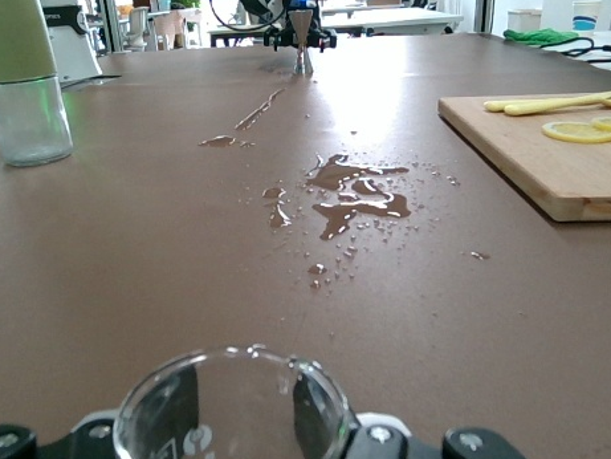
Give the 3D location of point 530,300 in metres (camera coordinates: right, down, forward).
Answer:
(0.109, 0.034, 0.254)

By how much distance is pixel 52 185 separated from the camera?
44.3cm

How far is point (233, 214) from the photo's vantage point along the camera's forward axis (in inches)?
14.42

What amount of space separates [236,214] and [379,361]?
7.15 inches

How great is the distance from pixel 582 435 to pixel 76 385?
0.190 m

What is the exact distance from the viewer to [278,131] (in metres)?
0.577

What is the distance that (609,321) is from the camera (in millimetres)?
235

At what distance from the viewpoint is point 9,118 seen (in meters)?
0.477

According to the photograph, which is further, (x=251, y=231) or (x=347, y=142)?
(x=347, y=142)

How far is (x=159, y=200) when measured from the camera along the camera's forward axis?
39.8cm

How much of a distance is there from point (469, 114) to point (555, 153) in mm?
144

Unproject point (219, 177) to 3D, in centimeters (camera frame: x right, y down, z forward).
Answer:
(-7.5, -4.6, 44.3)

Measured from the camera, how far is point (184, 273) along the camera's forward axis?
29.0 centimetres

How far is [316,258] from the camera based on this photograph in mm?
302

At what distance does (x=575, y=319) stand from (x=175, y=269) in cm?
20.6

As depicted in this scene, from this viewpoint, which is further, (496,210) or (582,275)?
(496,210)

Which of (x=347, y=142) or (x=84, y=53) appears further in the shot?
(x=84, y=53)

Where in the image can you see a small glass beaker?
[231, 439]
